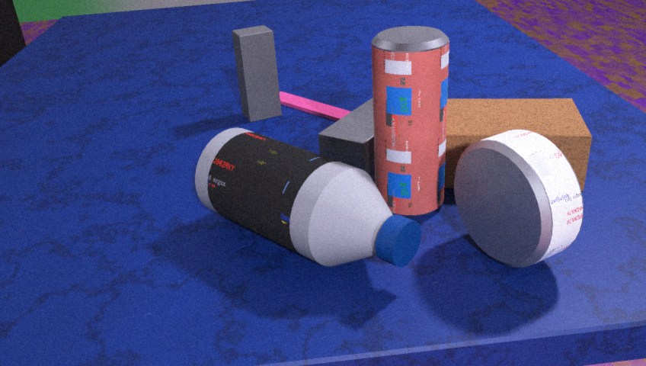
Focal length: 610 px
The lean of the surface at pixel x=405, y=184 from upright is 0 degrees.
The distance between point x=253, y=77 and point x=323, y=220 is 30cm.
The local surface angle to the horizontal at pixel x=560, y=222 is 84 degrees.
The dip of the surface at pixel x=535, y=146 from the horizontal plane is 16 degrees.
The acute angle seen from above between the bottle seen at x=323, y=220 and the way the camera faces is 45 degrees.
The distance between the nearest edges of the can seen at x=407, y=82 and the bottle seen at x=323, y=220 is 3cm.
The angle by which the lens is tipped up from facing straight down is 62 degrees.
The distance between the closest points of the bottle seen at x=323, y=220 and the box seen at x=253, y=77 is 16cm.
